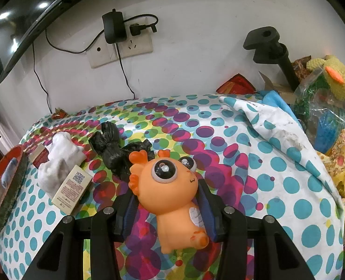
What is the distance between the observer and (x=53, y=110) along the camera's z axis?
0.405 meters

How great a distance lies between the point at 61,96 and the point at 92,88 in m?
0.152

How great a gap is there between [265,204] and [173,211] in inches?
4.01

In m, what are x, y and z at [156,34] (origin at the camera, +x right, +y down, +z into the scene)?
(-0.031, -0.223, 0.241)

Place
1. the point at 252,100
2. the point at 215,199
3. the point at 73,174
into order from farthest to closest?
1. the point at 252,100
2. the point at 73,174
3. the point at 215,199

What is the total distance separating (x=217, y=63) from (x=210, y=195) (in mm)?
282

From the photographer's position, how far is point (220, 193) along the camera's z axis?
13.7 cm

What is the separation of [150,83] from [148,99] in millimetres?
39

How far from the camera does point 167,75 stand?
30.6cm

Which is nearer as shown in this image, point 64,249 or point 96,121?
point 64,249

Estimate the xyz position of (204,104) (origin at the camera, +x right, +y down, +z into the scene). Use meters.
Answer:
(0.065, -0.072, 0.280)

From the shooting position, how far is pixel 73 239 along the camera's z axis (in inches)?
1.84

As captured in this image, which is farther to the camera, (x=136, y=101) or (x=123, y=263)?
(x=136, y=101)

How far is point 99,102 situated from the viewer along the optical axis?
0.372m

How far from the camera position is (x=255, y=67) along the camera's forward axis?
0.836 ft

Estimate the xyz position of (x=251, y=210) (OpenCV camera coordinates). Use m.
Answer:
(0.081, 0.069, 0.116)

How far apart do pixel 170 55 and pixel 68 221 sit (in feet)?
1.052

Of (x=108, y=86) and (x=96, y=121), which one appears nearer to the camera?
(x=96, y=121)

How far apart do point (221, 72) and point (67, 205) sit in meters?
0.362

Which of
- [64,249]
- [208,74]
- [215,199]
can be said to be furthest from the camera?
[208,74]

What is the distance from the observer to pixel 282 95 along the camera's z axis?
8.56 inches

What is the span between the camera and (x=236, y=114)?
23.5 centimetres

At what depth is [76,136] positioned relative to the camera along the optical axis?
0.275 m
